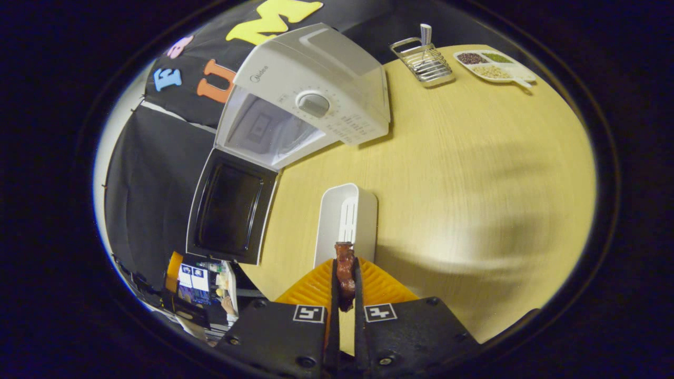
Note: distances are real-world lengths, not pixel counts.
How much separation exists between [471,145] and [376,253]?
0.214 m

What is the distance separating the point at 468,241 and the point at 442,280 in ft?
0.191

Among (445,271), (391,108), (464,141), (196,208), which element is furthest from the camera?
(196,208)

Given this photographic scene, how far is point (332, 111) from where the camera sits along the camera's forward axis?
0.209 m

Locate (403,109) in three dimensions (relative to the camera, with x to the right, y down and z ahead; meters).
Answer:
(0.120, -0.182, 0.263)

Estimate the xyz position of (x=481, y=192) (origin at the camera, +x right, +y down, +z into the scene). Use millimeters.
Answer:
(163, -2, 143)

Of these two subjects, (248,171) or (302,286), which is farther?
(248,171)

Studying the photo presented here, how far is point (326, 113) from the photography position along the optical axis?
21.1cm

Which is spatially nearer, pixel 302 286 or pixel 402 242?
pixel 302 286

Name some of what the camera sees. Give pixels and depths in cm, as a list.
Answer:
- food (345, 273): 11.1 cm
- white tray (347, 221): 24.4 cm

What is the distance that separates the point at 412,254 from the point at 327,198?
147mm

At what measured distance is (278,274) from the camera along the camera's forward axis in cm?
36.3

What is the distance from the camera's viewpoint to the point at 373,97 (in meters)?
0.210

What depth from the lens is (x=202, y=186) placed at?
13.86 inches

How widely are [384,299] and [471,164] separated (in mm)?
196

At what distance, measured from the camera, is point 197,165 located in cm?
71.2

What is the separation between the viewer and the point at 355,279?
0.344ft

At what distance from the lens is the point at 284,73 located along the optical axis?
14.0cm
